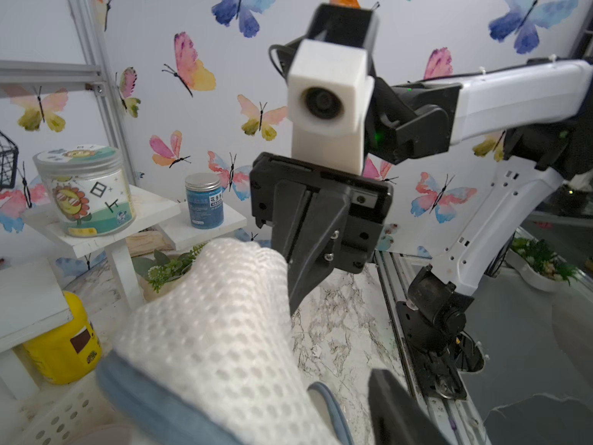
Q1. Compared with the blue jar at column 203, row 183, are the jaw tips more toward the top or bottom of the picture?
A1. bottom

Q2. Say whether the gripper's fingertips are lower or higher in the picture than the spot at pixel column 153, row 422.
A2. higher

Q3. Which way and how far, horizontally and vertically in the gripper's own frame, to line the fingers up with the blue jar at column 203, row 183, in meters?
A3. left 0.164 and down 0.044

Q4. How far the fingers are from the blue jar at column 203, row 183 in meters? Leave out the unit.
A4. 0.427

